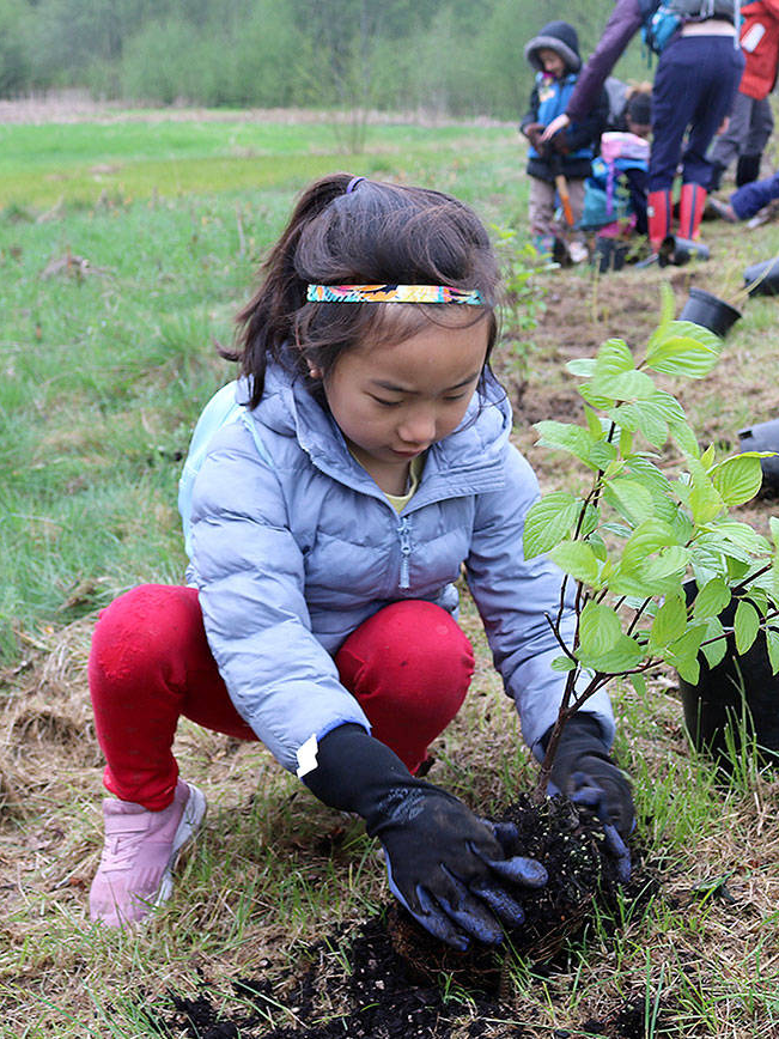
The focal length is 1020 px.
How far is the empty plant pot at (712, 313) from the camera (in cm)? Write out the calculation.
Edge pixels: (688, 294), (740, 317)
Physical size ~ 25.9 cm
Size in pixels = sqrt((740 - 688)**2 + (317 - 294)**2) = 57 px
Distance = focal length * physical size / size in pixels = 1020 * 25.9 / 57 = 463.5 cm
